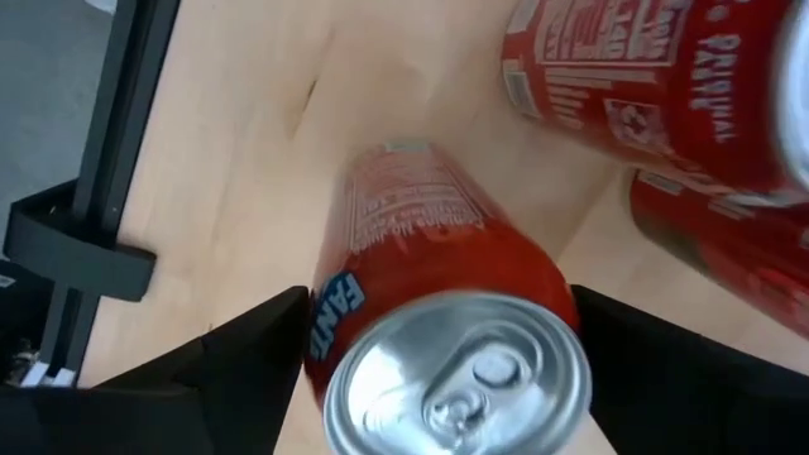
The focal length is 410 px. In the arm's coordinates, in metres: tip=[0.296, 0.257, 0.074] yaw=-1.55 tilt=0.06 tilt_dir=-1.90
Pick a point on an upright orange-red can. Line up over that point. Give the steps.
Upright orange-red can: at (430, 330)
Where the gripper would land: (440, 299)
Gap right in the picture ≈ -0.008 m
Gap up in the picture ≈ 0.015 m, ignoring height (the point only appears below the landing spot because of the viewpoint)
Picture right, in the arm's axes = (cos(yaw), sin(yaw)) = (cos(-1.55), sin(-1.55)) = (0.021, -1.000)
Picture up, in the arm's axes = (-sin(yaw), cos(yaw)) = (1.000, 0.021)
Move = gap right * picture right + gap up * picture up = -0.008 * (0.021, -1.000) + 0.015 * (1.000, 0.021) = (0.015, 0.008) m
Target = tip + move = (0.296, 0.257) + (0.015, 0.008) = (0.311, 0.265) m
Length of the move = sqrt(0.015^2 + 0.008^2) = 0.017 m
Lined up already (within 0.02 m)? 0.017 < 0.02, so yes
